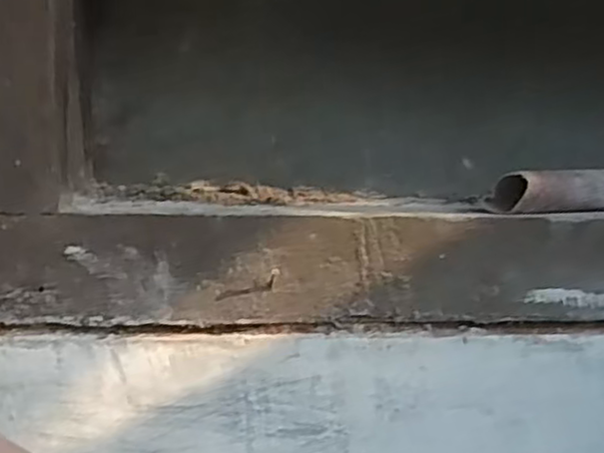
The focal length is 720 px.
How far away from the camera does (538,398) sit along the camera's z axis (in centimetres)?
32.2

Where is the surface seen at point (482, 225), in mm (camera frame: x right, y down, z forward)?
(80, -1, 317)

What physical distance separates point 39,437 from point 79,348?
4.2cm

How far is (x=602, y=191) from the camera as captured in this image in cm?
34.8

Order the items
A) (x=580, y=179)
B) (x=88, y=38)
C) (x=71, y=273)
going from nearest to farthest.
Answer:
1. (x=71, y=273)
2. (x=580, y=179)
3. (x=88, y=38)

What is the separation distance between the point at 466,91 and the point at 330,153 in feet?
0.27

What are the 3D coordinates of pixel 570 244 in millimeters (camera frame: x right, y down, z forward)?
(120, 8, 322)

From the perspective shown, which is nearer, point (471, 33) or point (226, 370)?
point (226, 370)

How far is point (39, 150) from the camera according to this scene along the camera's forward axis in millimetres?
293

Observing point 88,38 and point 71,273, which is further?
point 88,38

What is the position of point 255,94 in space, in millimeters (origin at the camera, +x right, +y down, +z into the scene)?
(-26, -72, 393)

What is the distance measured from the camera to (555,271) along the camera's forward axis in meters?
0.32

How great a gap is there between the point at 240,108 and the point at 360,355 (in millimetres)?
158

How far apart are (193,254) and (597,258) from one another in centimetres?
18.0

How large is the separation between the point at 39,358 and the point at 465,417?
0.609ft

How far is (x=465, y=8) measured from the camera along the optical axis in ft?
1.27

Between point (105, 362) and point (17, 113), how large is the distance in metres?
0.11

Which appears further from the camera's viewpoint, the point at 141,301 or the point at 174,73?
the point at 174,73

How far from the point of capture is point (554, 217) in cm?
32.4

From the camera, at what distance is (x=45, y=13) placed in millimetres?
285

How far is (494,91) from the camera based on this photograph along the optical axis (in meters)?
0.40

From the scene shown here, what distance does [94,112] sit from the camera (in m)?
0.39

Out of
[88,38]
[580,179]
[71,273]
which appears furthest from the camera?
[88,38]
